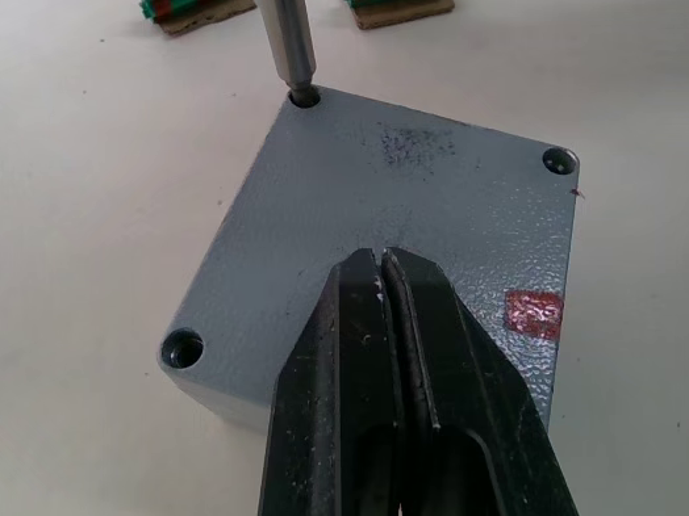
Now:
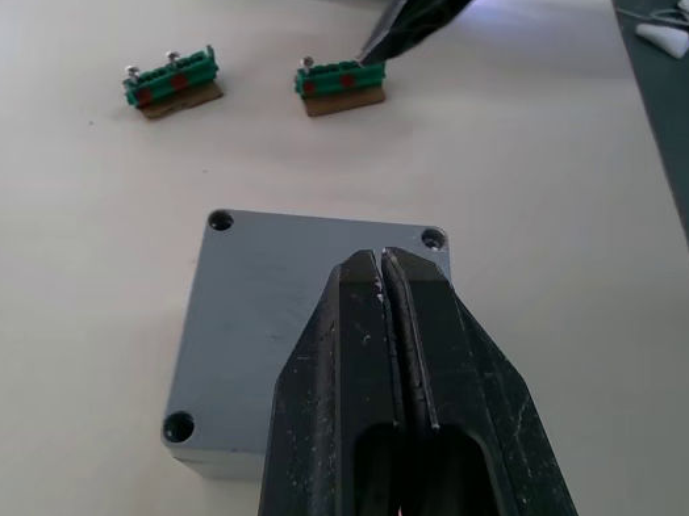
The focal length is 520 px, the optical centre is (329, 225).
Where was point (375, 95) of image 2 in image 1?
[441, 3]
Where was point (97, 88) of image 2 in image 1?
[110, 1]
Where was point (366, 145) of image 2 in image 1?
[430, 62]
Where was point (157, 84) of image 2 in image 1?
out of view
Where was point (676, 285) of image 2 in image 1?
out of view
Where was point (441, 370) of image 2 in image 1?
on the gripper
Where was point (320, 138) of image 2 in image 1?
[374, 55]
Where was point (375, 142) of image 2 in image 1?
[442, 59]
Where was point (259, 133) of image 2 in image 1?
hidden
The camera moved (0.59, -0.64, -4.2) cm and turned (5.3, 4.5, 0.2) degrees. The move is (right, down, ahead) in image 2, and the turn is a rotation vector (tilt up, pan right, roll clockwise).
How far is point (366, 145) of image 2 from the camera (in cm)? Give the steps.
Match in image 1: (430, 62)
Lens distortion: small
With the camera's turn undone = (430, 62) rotated by (-5.3, -4.5, -0.2) degrees = (386, 115)
Shift in y = 115 - 145 = -30 px
Pixels from centre = 115 - 225 = -110 px
Depth = (focal length × move down - pixels from centre × move ahead) / shift = (520 × (-0.64) - (-110) × (-4.2)) / (-30) = (-332.8 - 462) / (-30) = -794.8 / (-30) = 26.5 cm
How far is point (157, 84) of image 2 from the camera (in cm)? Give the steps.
Match in image 1: out of view, so can't triangulate
Depth by eye ≈ 24.9 cm
